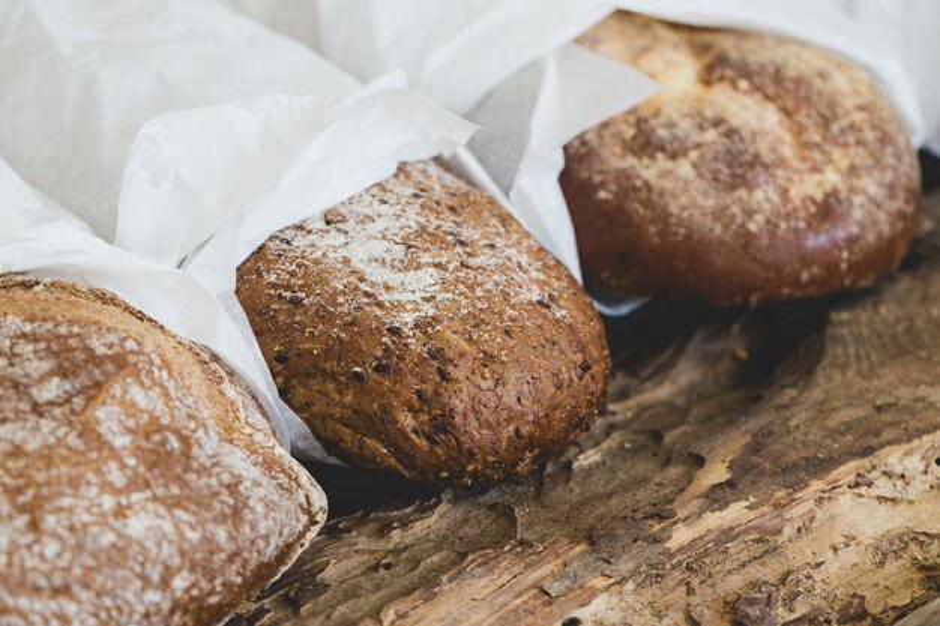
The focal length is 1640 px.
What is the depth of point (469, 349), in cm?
53.5
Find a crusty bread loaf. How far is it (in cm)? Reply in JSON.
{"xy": [427, 331], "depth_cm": 53.6}
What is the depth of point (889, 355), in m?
0.643
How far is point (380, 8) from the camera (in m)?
0.656
